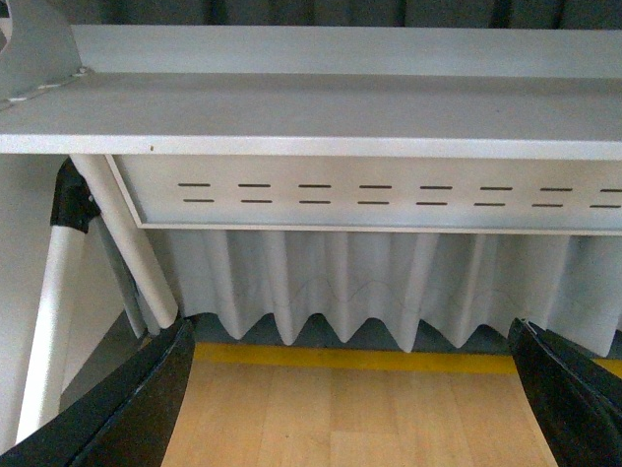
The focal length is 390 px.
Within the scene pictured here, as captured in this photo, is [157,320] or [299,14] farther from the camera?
[157,320]

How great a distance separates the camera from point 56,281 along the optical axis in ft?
1.544

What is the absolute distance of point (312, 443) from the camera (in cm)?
64.8

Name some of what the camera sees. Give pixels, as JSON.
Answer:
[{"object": "grey corner bracket", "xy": [35, 47]}]

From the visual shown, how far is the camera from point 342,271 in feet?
2.387

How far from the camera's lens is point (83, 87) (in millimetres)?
482

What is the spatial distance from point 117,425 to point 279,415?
0.685 meters

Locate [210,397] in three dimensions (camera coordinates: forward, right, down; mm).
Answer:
(712, -185, 300)

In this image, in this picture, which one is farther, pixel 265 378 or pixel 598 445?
pixel 265 378

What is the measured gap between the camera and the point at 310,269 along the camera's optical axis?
761 millimetres

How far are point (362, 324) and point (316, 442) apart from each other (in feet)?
0.840

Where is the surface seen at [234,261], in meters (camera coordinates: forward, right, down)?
(0.732, -0.142, 0.052)

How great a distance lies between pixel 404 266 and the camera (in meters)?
0.732

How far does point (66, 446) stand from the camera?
6.0 cm

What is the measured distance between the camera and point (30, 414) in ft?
1.414

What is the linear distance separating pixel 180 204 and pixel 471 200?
0.426 meters

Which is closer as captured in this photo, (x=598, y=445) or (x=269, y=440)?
(x=598, y=445)

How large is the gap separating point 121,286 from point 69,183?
0.872 ft
